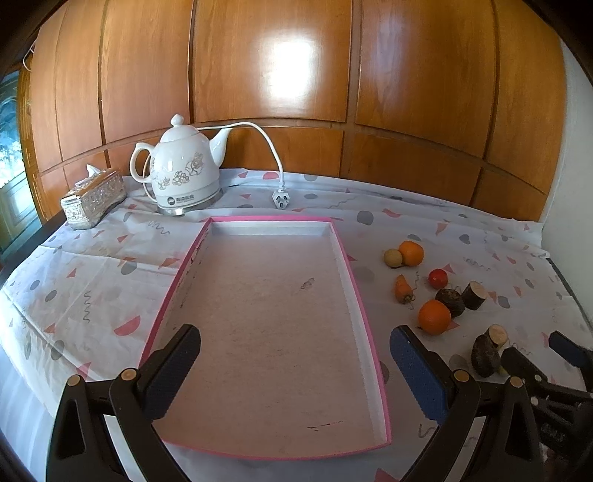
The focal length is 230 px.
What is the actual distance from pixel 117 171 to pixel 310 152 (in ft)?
1.664

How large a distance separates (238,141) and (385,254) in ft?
1.364

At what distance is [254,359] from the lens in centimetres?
18.1

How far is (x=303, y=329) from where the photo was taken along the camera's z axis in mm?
210

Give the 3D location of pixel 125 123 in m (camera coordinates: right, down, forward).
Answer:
(-0.500, -0.399, 0.446)

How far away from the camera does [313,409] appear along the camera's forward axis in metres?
0.147

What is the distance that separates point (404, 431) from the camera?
12.7 cm

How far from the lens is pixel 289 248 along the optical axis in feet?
1.023

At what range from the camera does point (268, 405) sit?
149mm

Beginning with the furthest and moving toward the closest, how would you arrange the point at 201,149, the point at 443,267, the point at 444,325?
the point at 201,149, the point at 443,267, the point at 444,325

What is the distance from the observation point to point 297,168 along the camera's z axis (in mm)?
509

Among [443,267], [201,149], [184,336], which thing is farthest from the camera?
[201,149]

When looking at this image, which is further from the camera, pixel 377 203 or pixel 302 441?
pixel 377 203

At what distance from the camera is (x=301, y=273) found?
0.895 ft

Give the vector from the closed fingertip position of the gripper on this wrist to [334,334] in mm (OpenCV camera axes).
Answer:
(38, 38, 76)

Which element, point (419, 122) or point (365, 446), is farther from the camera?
point (419, 122)

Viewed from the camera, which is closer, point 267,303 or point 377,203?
point 267,303

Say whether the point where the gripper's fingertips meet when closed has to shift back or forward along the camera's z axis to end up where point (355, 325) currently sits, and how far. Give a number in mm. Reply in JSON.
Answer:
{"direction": "forward", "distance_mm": 75}

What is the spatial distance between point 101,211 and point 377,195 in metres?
0.674

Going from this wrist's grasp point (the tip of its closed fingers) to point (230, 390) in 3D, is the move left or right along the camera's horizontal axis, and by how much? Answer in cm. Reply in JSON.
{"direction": "left", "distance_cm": 5.1}

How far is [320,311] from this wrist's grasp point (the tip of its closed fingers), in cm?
10.3

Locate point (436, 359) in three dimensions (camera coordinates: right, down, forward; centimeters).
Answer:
(5.6, 4.0, 7.0)

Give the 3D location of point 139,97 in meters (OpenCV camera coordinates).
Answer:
(-0.430, -0.446, 0.401)

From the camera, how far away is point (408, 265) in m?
0.301

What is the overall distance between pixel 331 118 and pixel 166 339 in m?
0.497

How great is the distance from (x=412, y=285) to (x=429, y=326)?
8.6 cm

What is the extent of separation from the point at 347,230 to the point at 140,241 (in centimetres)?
35.0
